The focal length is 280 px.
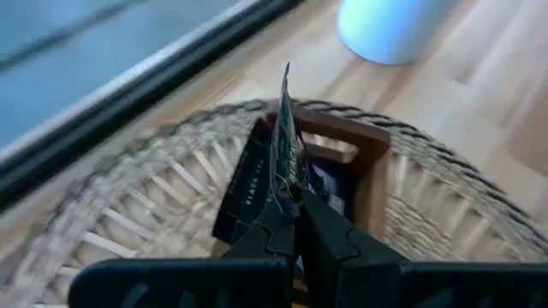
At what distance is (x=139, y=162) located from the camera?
19.8 centimetres

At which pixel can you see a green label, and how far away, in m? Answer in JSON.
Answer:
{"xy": [287, 145], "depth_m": 0.106}

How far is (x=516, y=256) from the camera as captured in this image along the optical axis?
0.191 metres

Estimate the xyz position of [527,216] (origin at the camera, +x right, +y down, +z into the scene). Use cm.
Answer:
(18.9, 4.6, 20.6)

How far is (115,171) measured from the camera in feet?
0.633

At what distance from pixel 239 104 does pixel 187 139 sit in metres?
0.051

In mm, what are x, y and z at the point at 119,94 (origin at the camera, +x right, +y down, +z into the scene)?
(-119, -47, 209)

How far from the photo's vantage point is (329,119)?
15.2 cm

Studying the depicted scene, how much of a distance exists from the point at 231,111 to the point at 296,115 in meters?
0.090

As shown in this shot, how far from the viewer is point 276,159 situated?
0.342 feet

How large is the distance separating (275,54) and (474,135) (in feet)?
0.631

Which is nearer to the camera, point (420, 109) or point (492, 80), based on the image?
point (420, 109)

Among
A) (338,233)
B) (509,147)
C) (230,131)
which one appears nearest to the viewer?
(338,233)

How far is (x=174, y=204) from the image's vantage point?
188 mm

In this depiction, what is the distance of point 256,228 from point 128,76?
0.202 m

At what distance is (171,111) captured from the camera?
0.221 metres

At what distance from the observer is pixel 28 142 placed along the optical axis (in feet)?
0.606

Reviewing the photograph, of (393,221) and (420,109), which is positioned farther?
(420,109)
